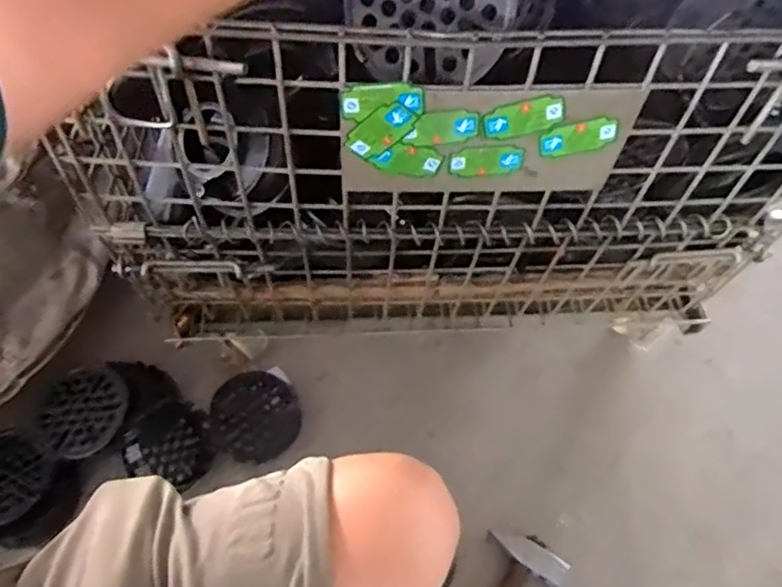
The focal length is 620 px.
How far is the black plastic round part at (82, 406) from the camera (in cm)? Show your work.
Edge pixels: (82, 368), (82, 459)
True size ≈ 13.0 cm
Size in the image = 459 − 368 = 91 px
Distance from the camera = focal length × true size / size in the image = 620 × 13.0 / 91 = 88.6 cm
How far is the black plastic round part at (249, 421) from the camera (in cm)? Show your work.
Edge pixels: (255, 370), (255, 464)
True size ≈ 14.4 cm
Size in the image = 464 − 370 = 94 px
Distance from the camera = focal length × true size / size in the image = 620 × 14.4 / 94 = 95.0 cm
